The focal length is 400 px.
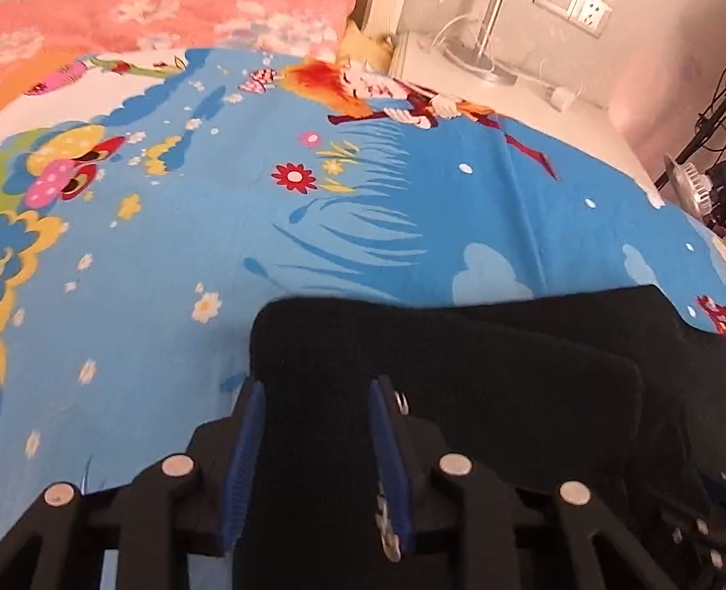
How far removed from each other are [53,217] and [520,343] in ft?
1.017

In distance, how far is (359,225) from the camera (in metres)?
0.265

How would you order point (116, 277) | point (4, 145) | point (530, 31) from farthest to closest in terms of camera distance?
point (530, 31)
point (4, 145)
point (116, 277)

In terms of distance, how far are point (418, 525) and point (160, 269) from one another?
20.6cm

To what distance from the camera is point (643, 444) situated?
0.631ft

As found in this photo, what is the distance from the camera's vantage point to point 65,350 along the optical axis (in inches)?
6.78

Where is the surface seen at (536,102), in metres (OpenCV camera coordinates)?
(0.324, -0.343, 0.625)

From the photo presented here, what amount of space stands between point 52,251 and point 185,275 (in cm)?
10.3

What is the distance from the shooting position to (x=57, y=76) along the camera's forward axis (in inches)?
13.07

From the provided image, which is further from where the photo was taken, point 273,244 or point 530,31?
point 530,31

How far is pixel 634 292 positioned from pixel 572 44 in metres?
0.730

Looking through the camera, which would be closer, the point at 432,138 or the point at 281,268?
the point at 281,268

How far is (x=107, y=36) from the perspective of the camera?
0.425 m

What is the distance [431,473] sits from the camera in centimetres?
7.8

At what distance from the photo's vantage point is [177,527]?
0.059m

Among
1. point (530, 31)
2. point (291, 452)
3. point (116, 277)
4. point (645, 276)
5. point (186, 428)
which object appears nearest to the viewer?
point (291, 452)

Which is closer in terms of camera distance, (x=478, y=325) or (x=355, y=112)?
(x=478, y=325)

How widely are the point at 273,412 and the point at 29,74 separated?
1.821 ft

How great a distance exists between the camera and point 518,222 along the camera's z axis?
31.3cm

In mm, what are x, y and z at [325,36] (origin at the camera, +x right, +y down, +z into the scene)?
(-44, -364, 483)

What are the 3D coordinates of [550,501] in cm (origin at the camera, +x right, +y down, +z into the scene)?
(3.9, 4.2, 6.8)

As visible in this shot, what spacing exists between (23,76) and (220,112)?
0.331 metres

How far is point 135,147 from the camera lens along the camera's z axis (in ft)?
0.933
